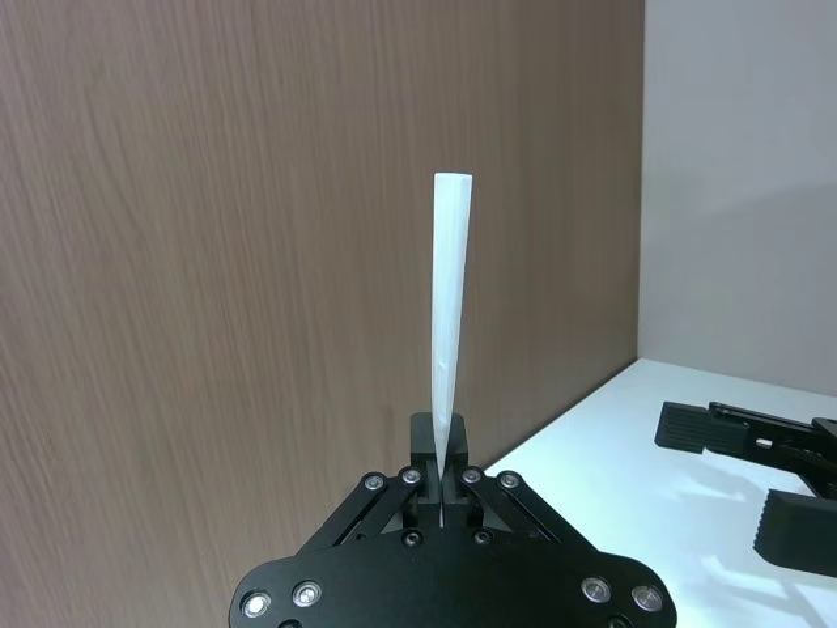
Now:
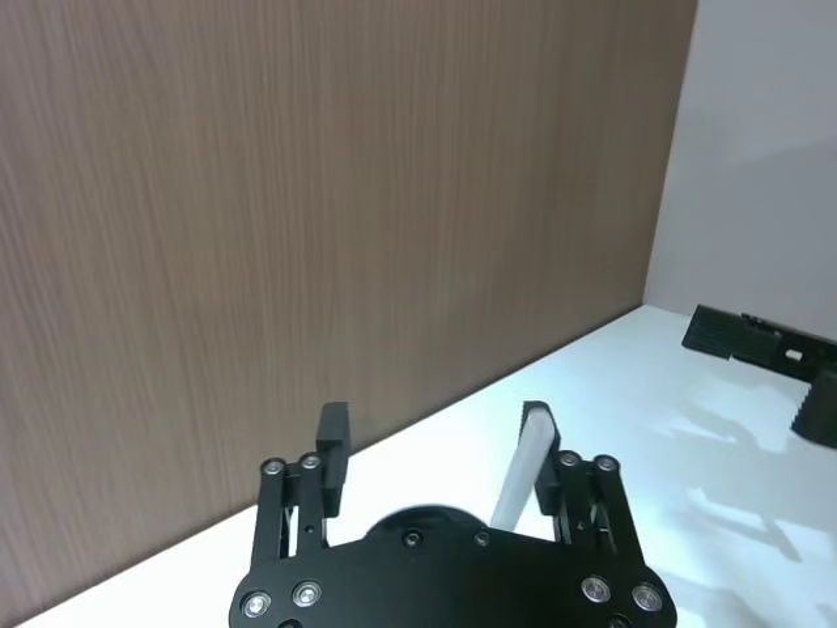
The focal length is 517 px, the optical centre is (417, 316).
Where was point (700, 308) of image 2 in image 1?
[666, 405]
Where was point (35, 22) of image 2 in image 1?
[29, 201]
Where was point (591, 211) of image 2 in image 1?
[570, 280]
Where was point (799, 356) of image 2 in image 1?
[769, 444]
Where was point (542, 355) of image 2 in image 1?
[541, 424]
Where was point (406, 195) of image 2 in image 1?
[386, 295]
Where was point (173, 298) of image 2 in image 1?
[167, 428]
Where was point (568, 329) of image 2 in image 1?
[564, 394]
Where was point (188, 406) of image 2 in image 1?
[189, 531]
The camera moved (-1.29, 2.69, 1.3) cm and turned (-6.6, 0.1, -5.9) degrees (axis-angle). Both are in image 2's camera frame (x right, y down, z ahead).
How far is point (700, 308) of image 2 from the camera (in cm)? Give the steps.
In image 1: (666, 405)
Lens distortion: small
With the camera's turn undone = (666, 405) rotated by (6.6, -0.1, 5.9) degrees = (654, 369)
Parallax in y = 369 - 308 = 61 px
Pixels from centre = 369 - 316 = 53 px
Depth = (focal length * move down - pixels from centre * move ahead) / parallax = (517 * 2.69 - 53 * 1.3) / 61 = (1390.73 - 68.9) / 61 = 1321.83 / 61 = 21.7 cm
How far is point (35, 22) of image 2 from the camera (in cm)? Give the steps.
In image 1: (29, 201)
Lens distortion: small
With the camera's turn undone = (29, 201) rotated by (6.6, -0.1, 5.9) degrees = (30, 95)
Parallax in y = 95 - 22 = 73 px
Pixels from centre = 95 - 316 = -221 px
Depth = (focal length * move down - pixels from centre * move ahead) / parallax = (517 * 2.69 - (-221) * 1.3) / 73 = (1390.73 - (-287.3)) / 73 = 1678.03 / 73 = 23.0 cm
